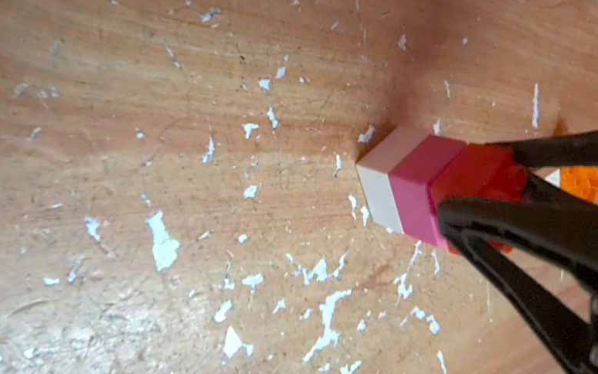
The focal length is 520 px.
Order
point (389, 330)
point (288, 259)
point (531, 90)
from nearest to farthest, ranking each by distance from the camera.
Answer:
point (288, 259)
point (389, 330)
point (531, 90)

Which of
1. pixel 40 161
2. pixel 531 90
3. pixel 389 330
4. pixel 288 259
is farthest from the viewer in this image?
pixel 531 90

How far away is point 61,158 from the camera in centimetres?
15.3

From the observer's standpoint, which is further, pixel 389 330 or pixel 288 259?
pixel 389 330

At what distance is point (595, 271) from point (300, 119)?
0.111 m

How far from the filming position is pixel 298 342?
0.234m

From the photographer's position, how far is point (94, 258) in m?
0.167

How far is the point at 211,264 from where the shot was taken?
0.196m

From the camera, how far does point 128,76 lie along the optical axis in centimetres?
15.9

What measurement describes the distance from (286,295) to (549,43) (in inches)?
9.06

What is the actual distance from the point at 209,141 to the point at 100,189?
0.040 m

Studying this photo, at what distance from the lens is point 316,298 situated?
235 mm

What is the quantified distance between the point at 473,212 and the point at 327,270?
0.073m

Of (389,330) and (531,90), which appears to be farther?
(531,90)

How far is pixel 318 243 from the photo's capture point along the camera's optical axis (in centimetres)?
22.9

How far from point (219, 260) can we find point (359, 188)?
0.244 ft

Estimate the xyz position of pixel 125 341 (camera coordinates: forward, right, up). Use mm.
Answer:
(181, -58, -47)

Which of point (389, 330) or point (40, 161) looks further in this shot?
point (389, 330)

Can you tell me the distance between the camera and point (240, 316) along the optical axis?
210 mm

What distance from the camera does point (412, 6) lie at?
0.770ft

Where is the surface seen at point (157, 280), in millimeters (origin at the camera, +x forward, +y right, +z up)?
(183, -49, -29)

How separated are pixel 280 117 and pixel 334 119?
29 millimetres

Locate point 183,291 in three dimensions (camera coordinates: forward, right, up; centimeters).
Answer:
(19.1, -4.1, -3.4)
